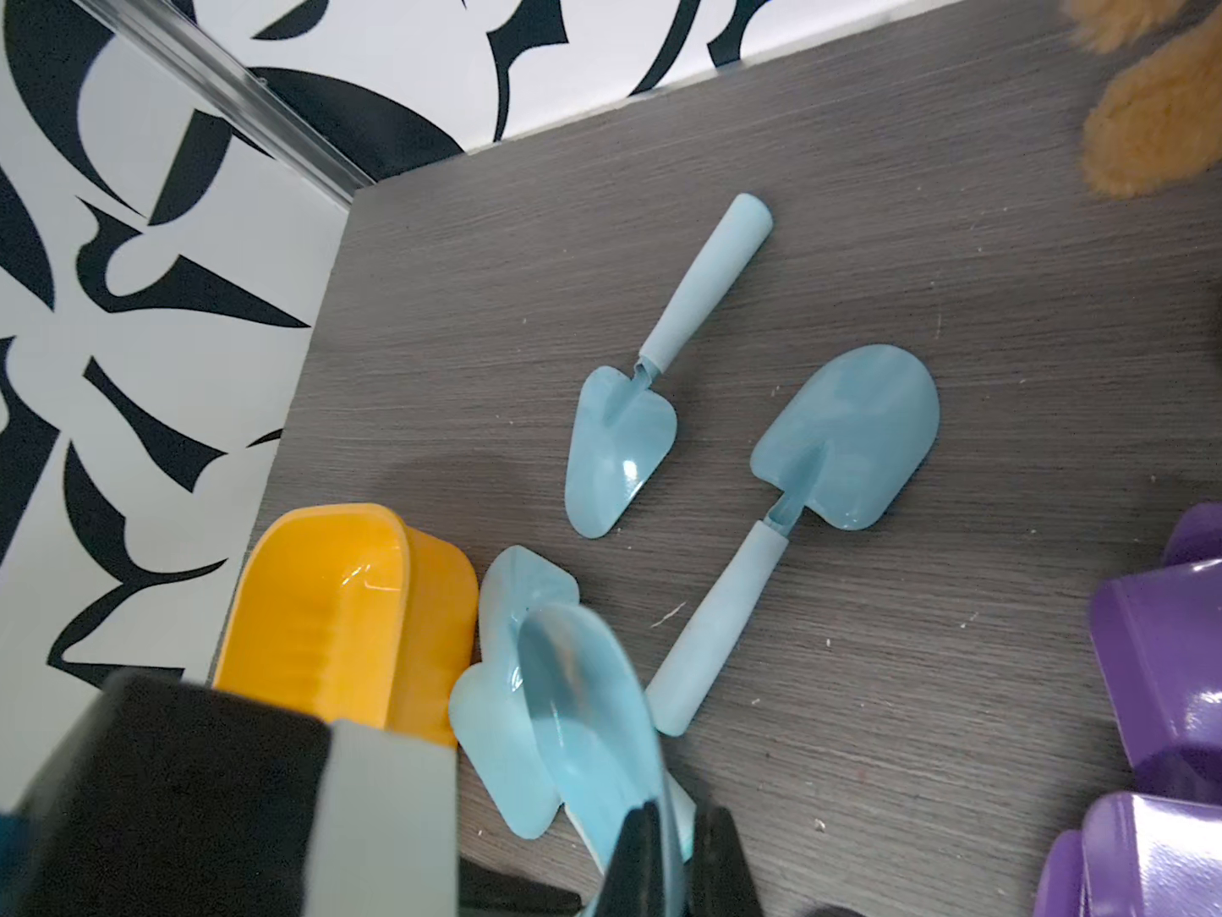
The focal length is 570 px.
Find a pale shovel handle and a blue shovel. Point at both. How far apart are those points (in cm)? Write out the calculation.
Pale shovel handle: pixel (732, 244), depth ≈ 31.0 cm
Blue shovel: pixel (626, 417), depth ≈ 30.6 cm
Offset across the image ≈ 10.6 cm
Depth offset = 31.0 - 30.6 = 0.4 cm
Straight-line distance = √(offset across the image² + depth offset²) = √(10.6² + 0.4²) = 10.6 cm
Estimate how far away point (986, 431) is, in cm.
25.0
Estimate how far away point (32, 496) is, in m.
0.43
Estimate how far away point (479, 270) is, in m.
0.45
